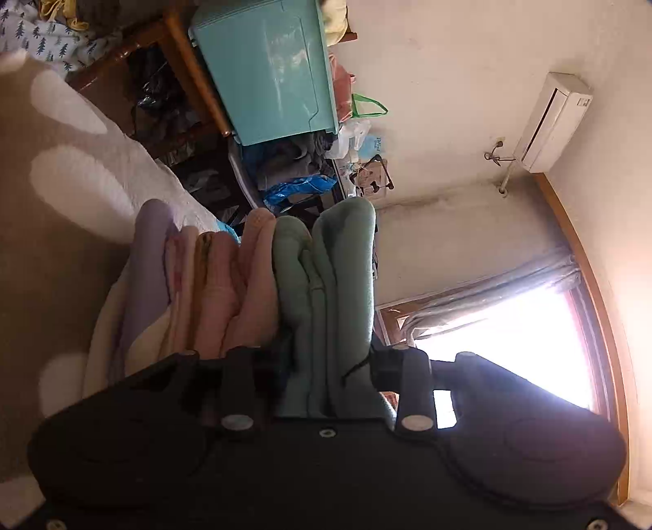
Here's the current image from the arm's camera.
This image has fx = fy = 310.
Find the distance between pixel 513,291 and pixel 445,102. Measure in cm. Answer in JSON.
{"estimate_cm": 124.9}
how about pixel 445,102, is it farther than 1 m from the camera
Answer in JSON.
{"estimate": true}
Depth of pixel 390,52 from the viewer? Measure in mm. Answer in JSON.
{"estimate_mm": 1060}
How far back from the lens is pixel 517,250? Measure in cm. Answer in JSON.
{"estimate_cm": 190.0}
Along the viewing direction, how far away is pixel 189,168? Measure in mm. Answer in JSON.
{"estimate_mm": 952}
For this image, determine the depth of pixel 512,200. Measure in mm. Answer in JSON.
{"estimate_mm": 2064}
